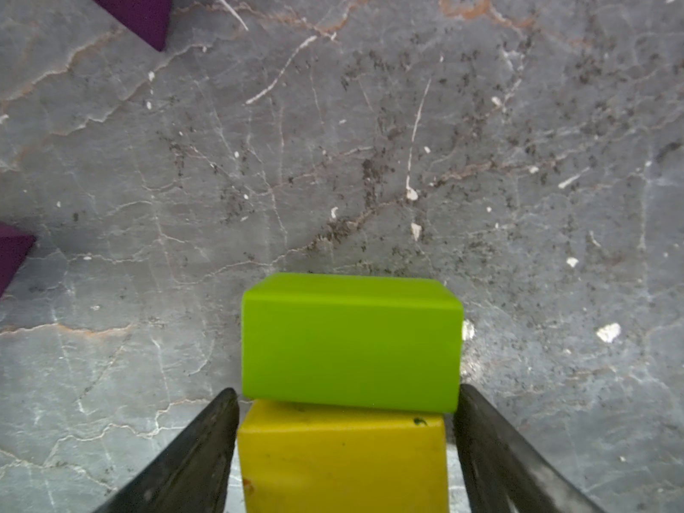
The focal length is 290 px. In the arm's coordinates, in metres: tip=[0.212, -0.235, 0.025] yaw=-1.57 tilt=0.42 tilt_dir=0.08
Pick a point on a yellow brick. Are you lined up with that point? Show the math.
Yellow brick: at (343, 457)
Spot straight below the gripper: (345, 407)
Gap right in the image: about 0.000 m
Gap up in the image: about 0.000 m
Image right, in the arm's axes = (cos(yaw), sin(yaw)) = (cos(-1.57), sin(-1.57)) = (0.001, -1.000)
Image up, in the arm's axes = (-sin(yaw), cos(yaw)) = (1.000, 0.001)
Move = gap right * image right + gap up * image up = 0.000 * (0.001, -1.000) + 0.000 * (1.000, 0.001) = (0.000, 0.000) m
Goal = tip + move = (0.212, -0.235) + (0.000, 0.000) = (0.212, -0.235) m
Distance to move = sqrt(0.000^2 + 0.000^2) = 0.000 m
Lined up (within 0.02 m)? 0.000 < 0.02, so yes
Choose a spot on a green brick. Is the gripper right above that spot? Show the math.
Green brick: at (351, 342)
Spot straight below the gripper: (345, 407)
Gap right in the image: about 0.003 m
Gap up in the image: about 0.028 m
Image right, in the arm's axes = (cos(yaw), sin(yaw)) = (cos(-1.57), sin(-1.57)) = (0.001, -1.000)
Image up, in the arm's axes = (-sin(yaw), cos(yaw)) = (1.000, 0.001)
Move = gap right * image right + gap up * image up = 0.003 * (0.001, -1.000) + 0.028 * (1.000, 0.001) = (0.028, -0.003) m
Goal = tip + move = (0.212, -0.235) + (0.028, -0.003) = (0.240, -0.238) m
Distance to move = sqrt(0.028^2 + (-0.003)^2) = 0.028 m
Lined up (within 0.02 m)? 0.028 >= 0.02, so no
